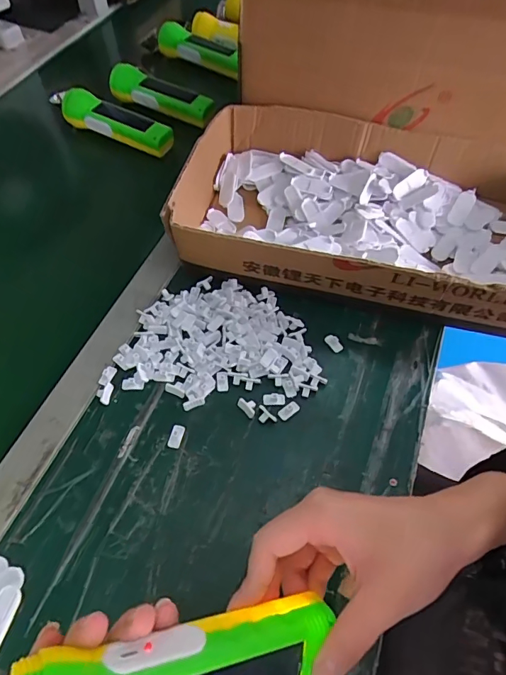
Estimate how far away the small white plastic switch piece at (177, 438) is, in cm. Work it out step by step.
Opposite edges: (180, 425), (172, 449)
True span ~ 2.3 cm
Apparent span = sqrt((180 - 172)**2 + (449 - 425)**2) = 25 px
Focal length ~ 440 px
Depth = focal length * true span / apparent span = 440 * 2.3 / 25 = 40.5 cm
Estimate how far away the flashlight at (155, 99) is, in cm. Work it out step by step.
Opposite edges: (110, 74), (212, 117)
True span ~ 16.8 cm
Apparent span = sqrt((212 - 110)**2 + (117 - 74)**2) = 111 px
Depth = focal length * true span / apparent span = 440 * 16.8 / 111 = 66.6 cm
